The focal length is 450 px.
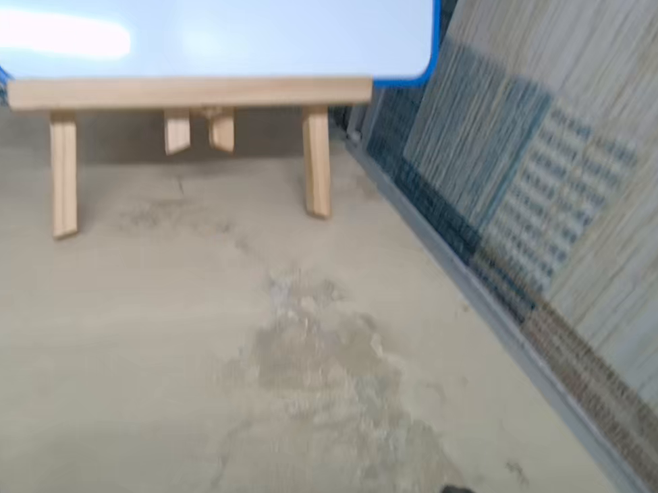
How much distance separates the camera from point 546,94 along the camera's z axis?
328mm

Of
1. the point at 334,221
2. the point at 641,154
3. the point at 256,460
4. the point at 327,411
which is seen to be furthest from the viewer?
the point at 334,221

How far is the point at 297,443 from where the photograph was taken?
0.206 metres

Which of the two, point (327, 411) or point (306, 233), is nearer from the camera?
point (327, 411)

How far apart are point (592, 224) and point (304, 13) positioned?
21.1 centimetres

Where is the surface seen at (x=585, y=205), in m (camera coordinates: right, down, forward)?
(0.144, -0.022, 0.312)

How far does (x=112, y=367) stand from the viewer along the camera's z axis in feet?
0.665

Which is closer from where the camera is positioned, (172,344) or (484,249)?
(172,344)

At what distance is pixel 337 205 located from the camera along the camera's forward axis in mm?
374

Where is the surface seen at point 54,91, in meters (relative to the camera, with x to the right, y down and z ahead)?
(-0.152, -0.082, 0.227)

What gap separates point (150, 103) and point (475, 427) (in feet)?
0.784

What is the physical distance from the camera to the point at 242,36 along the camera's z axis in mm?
291

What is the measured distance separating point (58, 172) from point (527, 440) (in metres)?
0.286

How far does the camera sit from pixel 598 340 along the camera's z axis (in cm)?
31.2

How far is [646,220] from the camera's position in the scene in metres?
0.285

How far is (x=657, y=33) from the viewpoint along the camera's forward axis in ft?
0.896

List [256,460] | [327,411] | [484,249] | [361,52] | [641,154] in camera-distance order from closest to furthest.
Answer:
[256,460] → [327,411] → [641,154] → [361,52] → [484,249]

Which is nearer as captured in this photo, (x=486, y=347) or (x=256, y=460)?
(x=256, y=460)

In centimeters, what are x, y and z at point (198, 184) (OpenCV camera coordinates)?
(-10.3, -4.6, 34.4)

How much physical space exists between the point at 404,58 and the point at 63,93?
22.9 centimetres

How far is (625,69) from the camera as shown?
287 mm

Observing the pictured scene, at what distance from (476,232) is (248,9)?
0.228 meters

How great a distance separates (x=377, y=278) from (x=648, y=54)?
171mm
